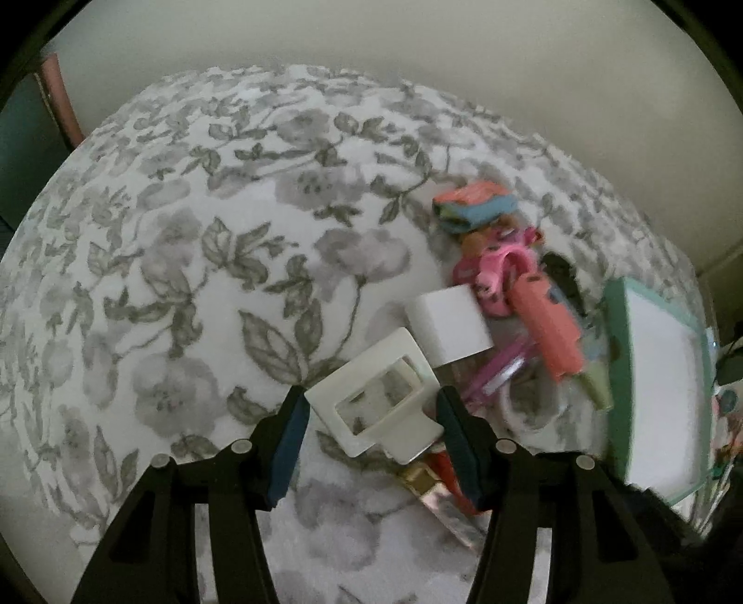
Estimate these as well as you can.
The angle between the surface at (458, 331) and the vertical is 88°.
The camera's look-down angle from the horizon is 66°.
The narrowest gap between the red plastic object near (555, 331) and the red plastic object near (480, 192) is 3.0 in.
